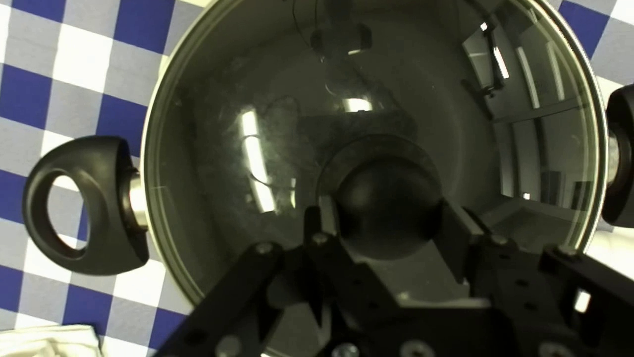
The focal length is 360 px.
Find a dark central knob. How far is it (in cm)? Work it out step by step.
Pixel: (388, 196)
Edges: (382, 157), (399, 258)
Size in the image = sqrt((399 - 382)^2 + (258 - 157)^2) = 102 px
True size ≈ 4.5 cm
Distance from the camera = focal length * true size / size in the image = 360 * 4.5 / 102 = 15.9 cm
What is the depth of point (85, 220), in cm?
32.3
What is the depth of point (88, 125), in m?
0.303
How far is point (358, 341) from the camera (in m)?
0.083
